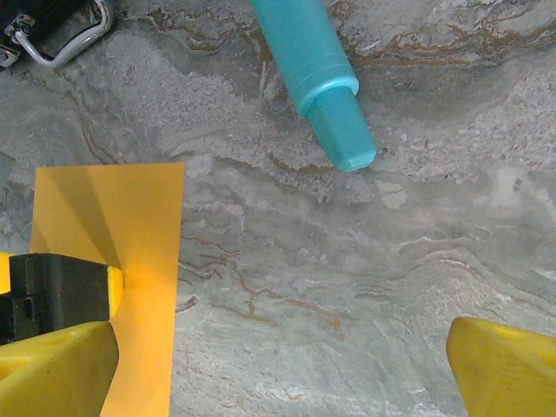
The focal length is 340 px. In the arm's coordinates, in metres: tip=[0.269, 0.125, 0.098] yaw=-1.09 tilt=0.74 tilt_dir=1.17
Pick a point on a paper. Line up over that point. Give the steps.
Paper: at (113, 215)
Going straight down, the gripper lands at: (369, 295)
Gap right in the image ≈ -0.198 m
Gap up in the image ≈ 0.051 m
Image right, in the arm's axes = (cos(yaw), sin(yaw)) = (cos(-1.09), sin(-1.09)) = (0.462, -0.887)
Image up, in the arm's axes = (-sin(yaw), cos(yaw)) = (0.887, 0.462)
Move = gap right · image right + gap up · image up = -0.198 · (0.462, -0.887) + 0.051 · (0.887, 0.462) = (-0.046, 0.199) m
Target = tip + move = (0.269, 0.125) + (-0.046, 0.199) = (0.223, 0.324) m
Length of the move = √((-0.046)² + 0.199²) = 0.204 m
Lined up before the move (within 0.02 m)? 0.204 ≥ 0.02, so no
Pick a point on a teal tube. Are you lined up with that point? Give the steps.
Teal tube: at (321, 82)
Going straight down, the gripper lands at: (369, 295)
Gap right in the image ≈ -0.007 m
Gap up in the image ≈ 0.096 m
Image right, in the arm's axes = (cos(yaw), sin(yaw)) = (cos(-1.09), sin(-1.09)) = (0.462, -0.887)
Image up, in the arm's axes = (-sin(yaw), cos(yaw)) = (0.887, 0.462)
Move = gap right · image right + gap up · image up = -0.007 · (0.462, -0.887) + 0.096 · (0.887, 0.462) = (0.082, 0.051) m
Target = tip + move = (0.269, 0.125) + (0.082, 0.051) = (0.351, 0.176) m
Length of the move = √(0.082² + 0.051²) = 0.097 m
Lined up (within 0.02 m)? 0.097 ≥ 0.02, so no
